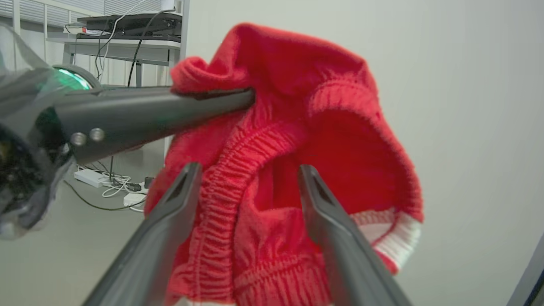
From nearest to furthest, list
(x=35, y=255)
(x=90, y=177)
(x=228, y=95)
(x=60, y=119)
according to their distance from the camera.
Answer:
(x=60, y=119) → (x=228, y=95) → (x=35, y=255) → (x=90, y=177)

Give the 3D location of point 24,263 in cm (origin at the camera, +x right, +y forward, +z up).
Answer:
(-82.5, 71.6, -37.0)

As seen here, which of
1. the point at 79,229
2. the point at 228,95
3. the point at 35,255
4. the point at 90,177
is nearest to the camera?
the point at 228,95

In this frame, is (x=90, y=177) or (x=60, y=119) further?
(x=90, y=177)

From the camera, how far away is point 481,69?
0.507 metres

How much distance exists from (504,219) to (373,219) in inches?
24.88

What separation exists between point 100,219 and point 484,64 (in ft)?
4.528

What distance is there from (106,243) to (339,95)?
1.101m

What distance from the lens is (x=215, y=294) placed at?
3.36 inches

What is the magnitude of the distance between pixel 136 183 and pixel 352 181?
5.252 feet

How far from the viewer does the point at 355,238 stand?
73 millimetres

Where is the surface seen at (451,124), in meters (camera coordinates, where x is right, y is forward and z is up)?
(0.379, 0.543, 0.059)

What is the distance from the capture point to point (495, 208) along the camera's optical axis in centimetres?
53.4

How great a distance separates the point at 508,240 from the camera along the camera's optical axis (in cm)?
53.2

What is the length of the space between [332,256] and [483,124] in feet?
2.015

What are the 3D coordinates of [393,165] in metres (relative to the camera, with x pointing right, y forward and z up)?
(0.044, 0.092, -0.005)

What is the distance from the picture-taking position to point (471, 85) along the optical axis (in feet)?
1.700

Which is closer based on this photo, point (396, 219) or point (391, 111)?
point (396, 219)

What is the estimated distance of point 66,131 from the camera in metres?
0.075

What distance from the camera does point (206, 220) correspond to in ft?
0.284

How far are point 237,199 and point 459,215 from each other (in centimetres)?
65.1

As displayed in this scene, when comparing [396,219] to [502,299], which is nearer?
[396,219]

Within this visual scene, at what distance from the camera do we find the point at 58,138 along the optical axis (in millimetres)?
76
